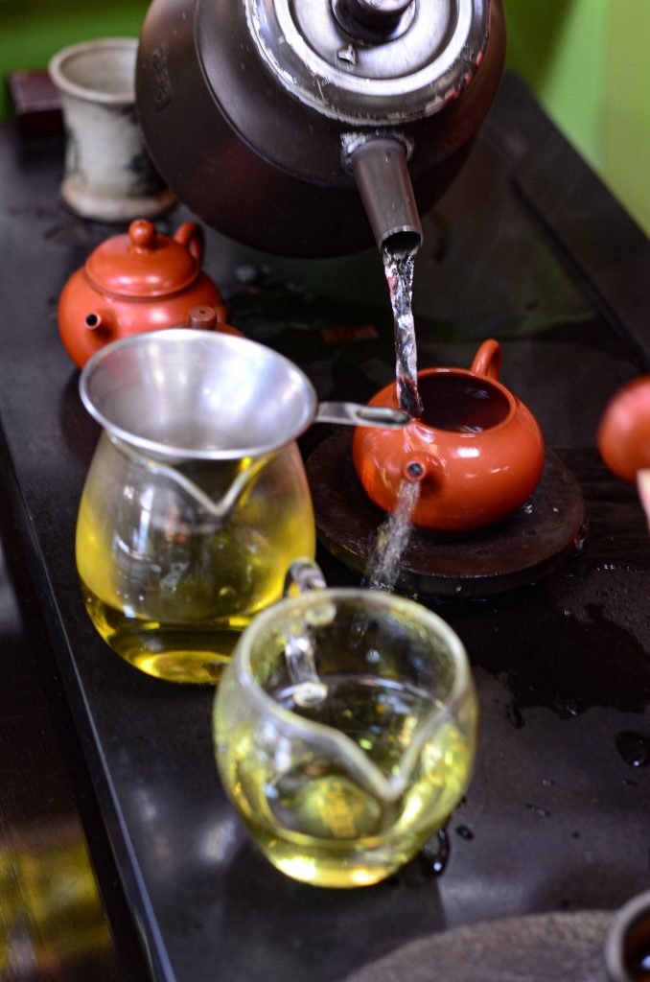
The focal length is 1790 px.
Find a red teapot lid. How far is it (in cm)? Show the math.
Position in the image: (147, 260)
Edges: (85, 273), (202, 249)
Size in pixels = √((202 − 85)² + (273 − 249)²) = 119 px
Actual size ≈ 5.4 cm
Distance from the camera = focal length × actual size ÷ size in pixels = 1790 × 5.4 ÷ 119 = 81.2 cm
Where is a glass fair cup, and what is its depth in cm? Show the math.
Position in the image: (346, 731)
Edges: (334, 884), (355, 589)
Size in pixels = √((355 − 334)² + (884 − 589)²) = 296 px
Actual size ≈ 9.5 cm
Distance from the camera = focal length × actual size ÷ size in pixels = 1790 × 9.5 ÷ 296 = 57.4 cm
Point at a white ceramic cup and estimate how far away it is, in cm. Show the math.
Position in the image: (104, 133)
Edges: (88, 41), (122, 220)
Size in pixels = √((122 − 88)² + (220 − 41)²) = 182 px
Actual size ≈ 9.8 cm
Distance from the camera = focal length × actual size ÷ size in pixels = 1790 × 9.8 ÷ 182 = 96.4 cm
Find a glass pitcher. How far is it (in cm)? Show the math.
Position in the image: (192, 493)
Edges: (165, 676), (215, 334)
Size in pixels = √((215 − 165)² + (676 − 334)²) = 346 px
Actual size ≈ 11.9 cm
Distance from the camera = focal length × actual size ÷ size in pixels = 1790 × 11.9 ÷ 346 = 61.6 cm
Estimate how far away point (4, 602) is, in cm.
83.3
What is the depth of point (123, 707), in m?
0.652
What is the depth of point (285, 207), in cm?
78.4
